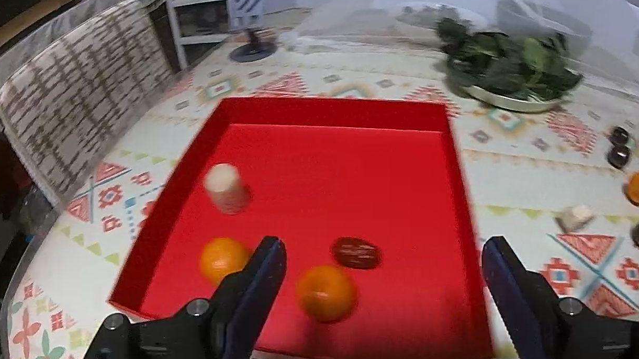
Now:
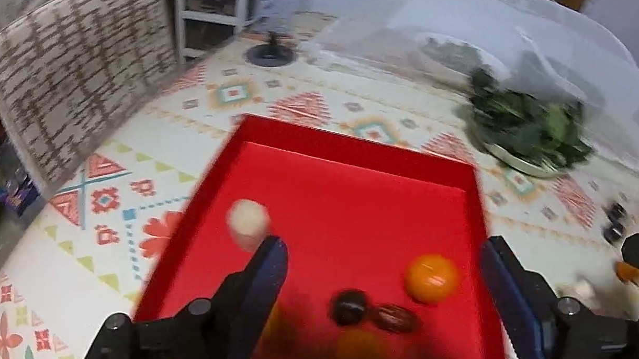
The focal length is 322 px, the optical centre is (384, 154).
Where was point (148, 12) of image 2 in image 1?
[139, 40]
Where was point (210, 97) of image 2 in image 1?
[198, 96]
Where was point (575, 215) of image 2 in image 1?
[573, 143]
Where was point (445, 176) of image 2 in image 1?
[419, 121]
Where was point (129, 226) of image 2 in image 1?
[130, 212]
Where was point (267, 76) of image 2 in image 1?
[250, 69]
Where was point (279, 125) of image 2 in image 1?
[251, 101]
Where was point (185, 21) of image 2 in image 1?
[183, 47]
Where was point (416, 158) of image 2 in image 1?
[386, 107]
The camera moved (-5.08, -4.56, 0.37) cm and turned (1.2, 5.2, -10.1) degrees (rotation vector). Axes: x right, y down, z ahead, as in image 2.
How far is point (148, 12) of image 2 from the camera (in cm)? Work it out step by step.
Match in image 1: (139, 40)
Lens distortion: too large to triangulate
Depth ~ 45.2 cm
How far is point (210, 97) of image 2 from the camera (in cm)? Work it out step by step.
Match in image 1: (198, 96)
Lens distortion: too large to triangulate
Depth ~ 35.1 cm
